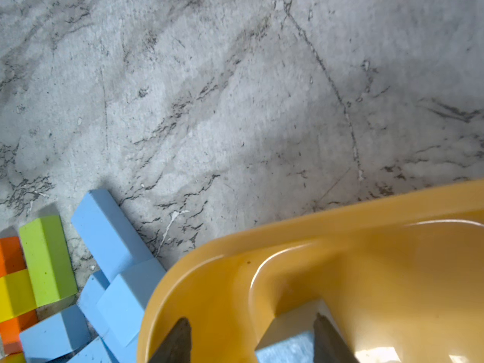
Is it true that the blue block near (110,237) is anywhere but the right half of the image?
yes
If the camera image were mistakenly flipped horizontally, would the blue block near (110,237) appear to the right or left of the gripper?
right
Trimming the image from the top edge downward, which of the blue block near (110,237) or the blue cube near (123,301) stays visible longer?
the blue cube
